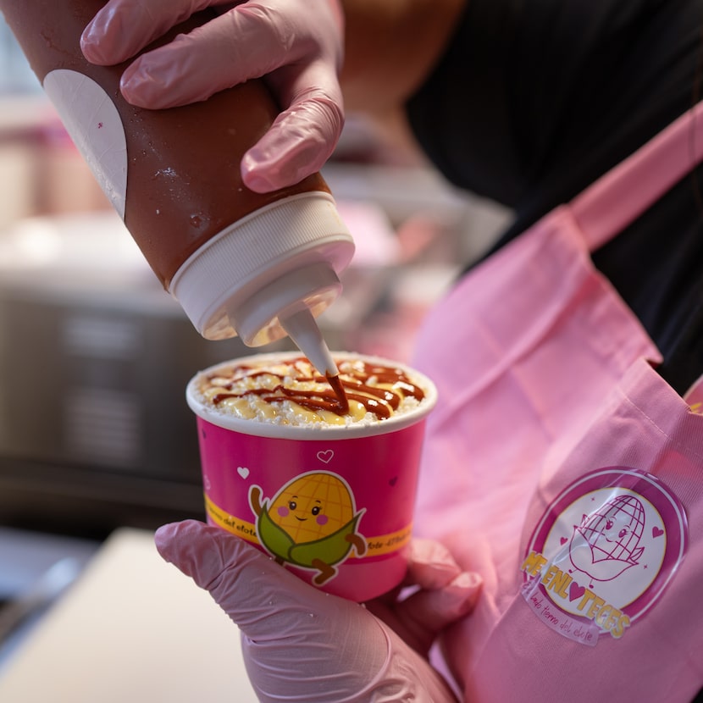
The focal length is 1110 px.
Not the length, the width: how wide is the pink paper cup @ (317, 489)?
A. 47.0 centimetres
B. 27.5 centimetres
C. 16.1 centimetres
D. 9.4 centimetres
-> D.
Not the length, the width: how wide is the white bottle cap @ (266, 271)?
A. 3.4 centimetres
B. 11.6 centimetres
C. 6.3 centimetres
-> C.
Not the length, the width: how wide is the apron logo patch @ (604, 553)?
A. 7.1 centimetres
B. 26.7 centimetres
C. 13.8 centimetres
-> A.
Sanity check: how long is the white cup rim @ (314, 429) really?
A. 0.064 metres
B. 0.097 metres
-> B.
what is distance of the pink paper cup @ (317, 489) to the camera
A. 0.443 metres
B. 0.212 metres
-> A.
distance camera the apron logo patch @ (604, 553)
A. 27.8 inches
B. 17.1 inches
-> B.
